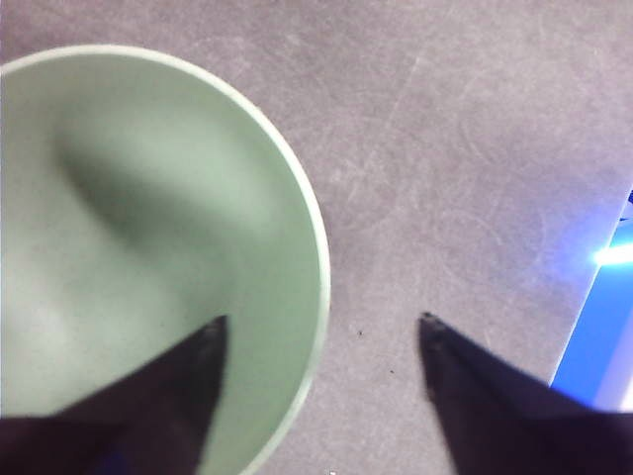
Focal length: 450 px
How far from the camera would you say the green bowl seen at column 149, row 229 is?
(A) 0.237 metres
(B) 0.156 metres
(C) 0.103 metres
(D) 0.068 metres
A
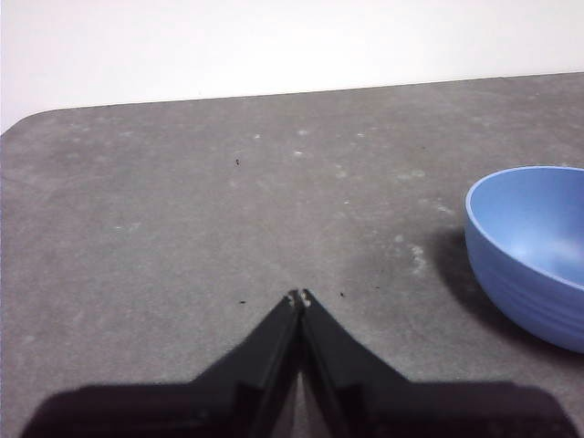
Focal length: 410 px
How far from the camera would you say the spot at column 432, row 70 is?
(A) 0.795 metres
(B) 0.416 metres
A
